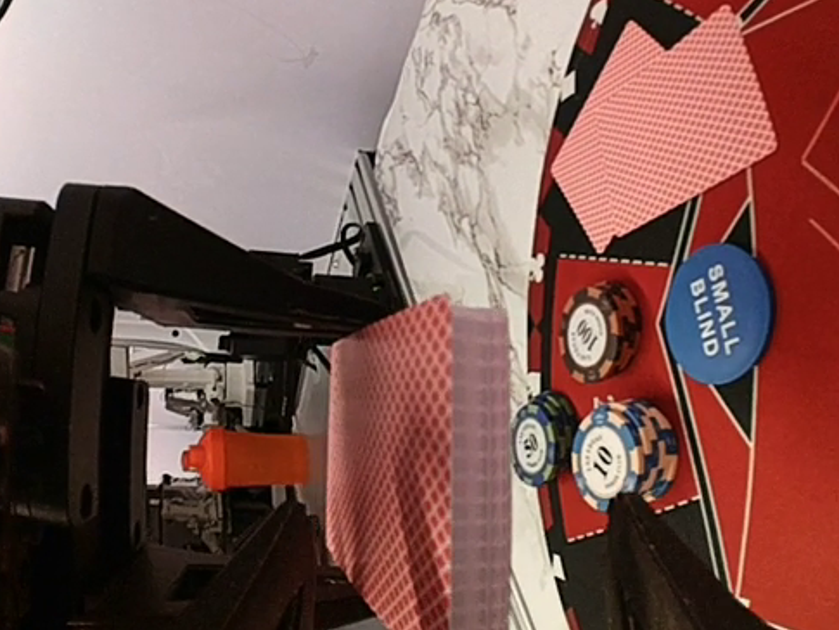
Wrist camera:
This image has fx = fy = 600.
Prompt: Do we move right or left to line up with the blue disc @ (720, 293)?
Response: right

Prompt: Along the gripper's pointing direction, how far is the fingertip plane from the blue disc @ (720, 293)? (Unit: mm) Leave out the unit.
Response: 99

